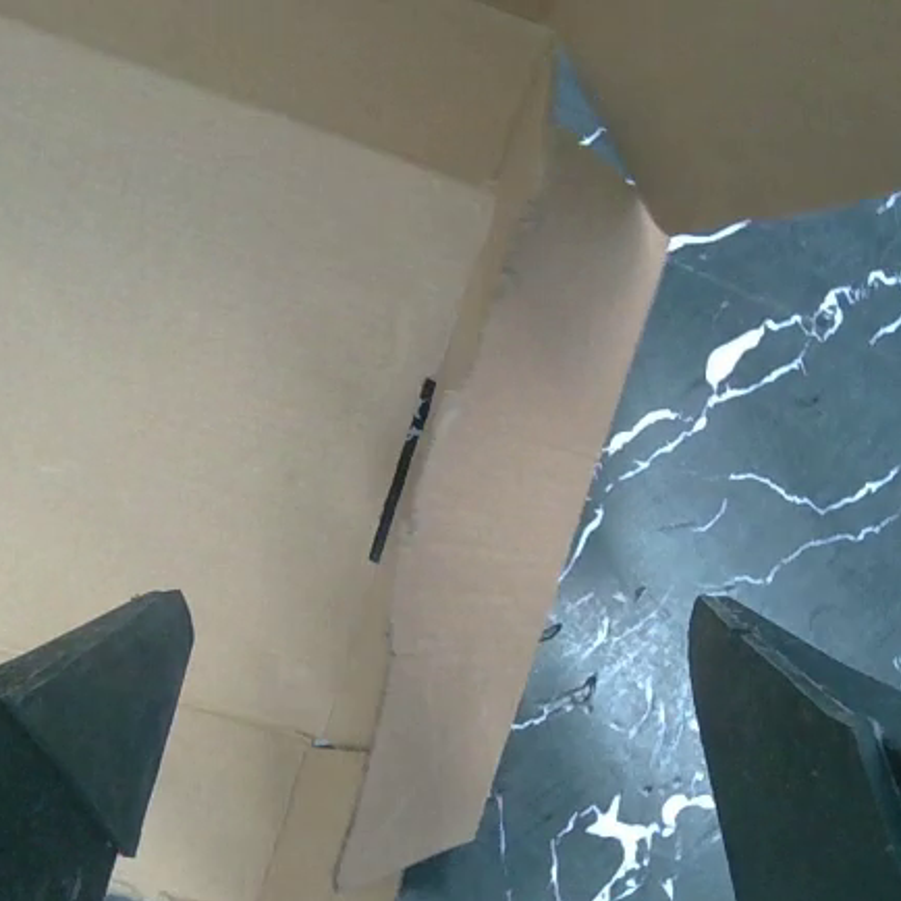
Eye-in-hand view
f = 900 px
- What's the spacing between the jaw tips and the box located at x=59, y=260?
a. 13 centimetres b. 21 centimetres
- b.
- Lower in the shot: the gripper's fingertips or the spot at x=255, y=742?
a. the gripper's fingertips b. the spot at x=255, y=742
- b.
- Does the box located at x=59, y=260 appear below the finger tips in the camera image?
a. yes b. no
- b.
